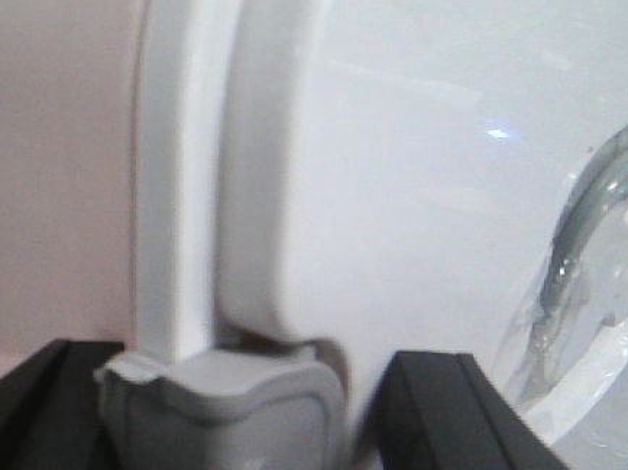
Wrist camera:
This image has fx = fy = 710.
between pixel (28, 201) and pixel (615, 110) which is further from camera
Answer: pixel (615, 110)
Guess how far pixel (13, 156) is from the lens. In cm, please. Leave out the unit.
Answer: 9.5
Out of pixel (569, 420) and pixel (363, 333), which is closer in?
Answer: pixel (363, 333)
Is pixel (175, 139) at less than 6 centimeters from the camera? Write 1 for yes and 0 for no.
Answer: 0
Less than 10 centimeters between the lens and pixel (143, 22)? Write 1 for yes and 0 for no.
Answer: 1
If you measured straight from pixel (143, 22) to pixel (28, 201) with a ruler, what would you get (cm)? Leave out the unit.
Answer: 3.4
